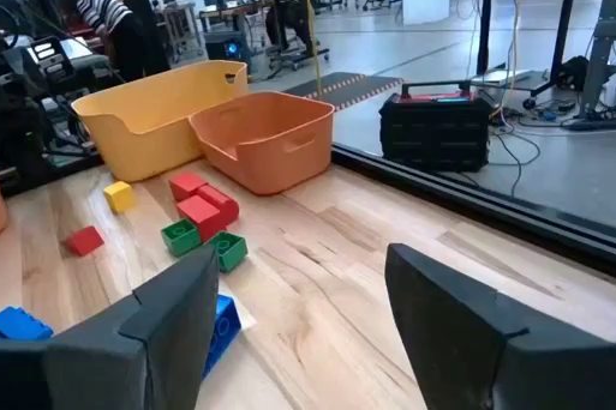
Ignoring the half of the frame that the red block located at (208, 192) is missing from, which half remains to look at, left or right?
Answer: left
To push the green block located at (179, 234) away from the gripper, which side of it should your hand go on, left or right, as seen from the camera?
Answer: right
With focus locked on the slanted blue block located at (227, 327), does the red block located at (208, 192) sit behind the focus or in front of the focus?
Answer: behind the focus
